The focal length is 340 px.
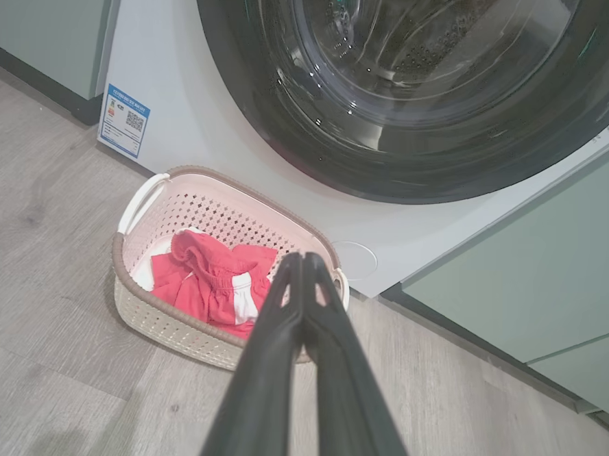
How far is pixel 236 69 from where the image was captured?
1.409ft

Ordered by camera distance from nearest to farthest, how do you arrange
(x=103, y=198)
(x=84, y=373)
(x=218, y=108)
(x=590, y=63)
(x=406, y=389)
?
(x=590, y=63) → (x=84, y=373) → (x=218, y=108) → (x=103, y=198) → (x=406, y=389)

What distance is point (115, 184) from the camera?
61.1 centimetres

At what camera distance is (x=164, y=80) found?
49.9cm

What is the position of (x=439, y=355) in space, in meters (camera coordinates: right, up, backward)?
(0.335, -0.316, -0.802)

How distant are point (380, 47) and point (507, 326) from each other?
0.647m

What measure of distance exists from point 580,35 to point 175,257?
0.580 m

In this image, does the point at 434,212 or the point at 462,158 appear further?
the point at 434,212

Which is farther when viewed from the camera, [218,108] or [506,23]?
[218,108]

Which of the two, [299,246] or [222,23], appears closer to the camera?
[222,23]

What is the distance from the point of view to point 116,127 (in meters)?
0.577

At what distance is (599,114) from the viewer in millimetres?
363

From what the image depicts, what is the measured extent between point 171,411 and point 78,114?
553 millimetres

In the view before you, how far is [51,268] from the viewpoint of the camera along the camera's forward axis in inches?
18.66

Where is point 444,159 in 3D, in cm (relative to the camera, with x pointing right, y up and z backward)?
(18.7, 9.2, -44.8)

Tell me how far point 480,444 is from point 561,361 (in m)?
0.302

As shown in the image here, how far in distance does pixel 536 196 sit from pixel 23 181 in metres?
0.812

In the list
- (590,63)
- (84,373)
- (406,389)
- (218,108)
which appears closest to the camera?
(590,63)

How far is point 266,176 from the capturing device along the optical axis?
57.0 centimetres

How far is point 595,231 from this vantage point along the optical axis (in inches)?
20.56

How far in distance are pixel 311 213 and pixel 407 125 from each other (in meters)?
0.219

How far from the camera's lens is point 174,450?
1.354 ft

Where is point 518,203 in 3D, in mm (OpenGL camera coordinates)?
(329, 39, -504)
